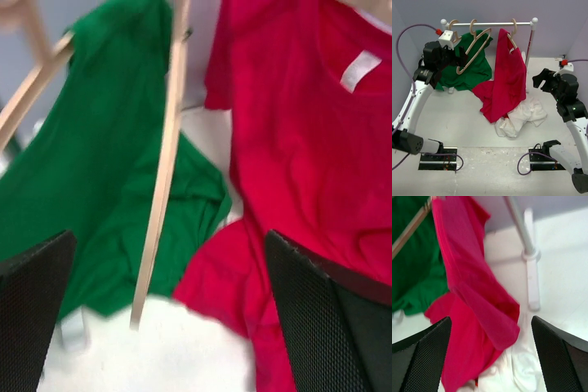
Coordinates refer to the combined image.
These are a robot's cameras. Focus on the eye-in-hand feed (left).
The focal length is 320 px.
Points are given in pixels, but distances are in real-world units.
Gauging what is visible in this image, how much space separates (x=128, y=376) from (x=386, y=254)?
15.27 inches

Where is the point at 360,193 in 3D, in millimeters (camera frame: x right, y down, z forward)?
(209, -3, 411)

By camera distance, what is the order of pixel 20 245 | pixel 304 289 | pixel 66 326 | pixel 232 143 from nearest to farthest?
pixel 304 289 < pixel 20 245 < pixel 66 326 < pixel 232 143

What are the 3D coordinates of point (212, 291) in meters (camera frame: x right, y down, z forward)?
(0.024, 0.139, 0.465)

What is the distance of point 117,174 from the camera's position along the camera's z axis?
45.7 centimetres

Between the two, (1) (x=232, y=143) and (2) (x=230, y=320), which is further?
(1) (x=232, y=143)

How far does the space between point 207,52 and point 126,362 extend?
514 millimetres

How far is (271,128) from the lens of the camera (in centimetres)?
47.6

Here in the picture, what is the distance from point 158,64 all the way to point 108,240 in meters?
0.25

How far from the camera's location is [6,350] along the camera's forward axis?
3.49 inches

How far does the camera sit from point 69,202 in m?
0.33

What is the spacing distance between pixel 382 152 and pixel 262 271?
0.707ft

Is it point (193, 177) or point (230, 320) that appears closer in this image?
point (230, 320)

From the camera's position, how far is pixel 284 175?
0.48 metres

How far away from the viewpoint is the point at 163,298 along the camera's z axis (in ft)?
1.55

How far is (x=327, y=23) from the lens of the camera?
362mm

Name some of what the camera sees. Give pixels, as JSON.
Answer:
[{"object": "green t-shirt", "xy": [105, 163]}, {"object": "bare wooden hanger", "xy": [161, 163]}]

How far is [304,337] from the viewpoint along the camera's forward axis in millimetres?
102
